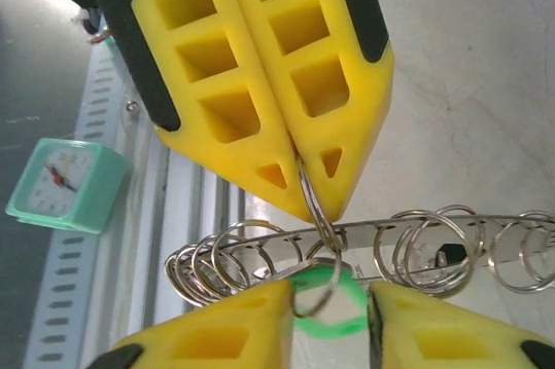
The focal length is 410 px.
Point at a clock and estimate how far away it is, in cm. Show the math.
Position in the image: (69, 182)
Edge pixels: (24, 169), (114, 203)
Apparent size = √((114 − 24)² + (203 − 169)²) = 96 px
Physical size ≈ 6.9 cm
Depth = focal length × physical size ÷ apparent size = 410 × 6.9 ÷ 96 = 29.5 cm
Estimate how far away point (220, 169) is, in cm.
8.6
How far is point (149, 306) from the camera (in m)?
0.27
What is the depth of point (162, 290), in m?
0.27
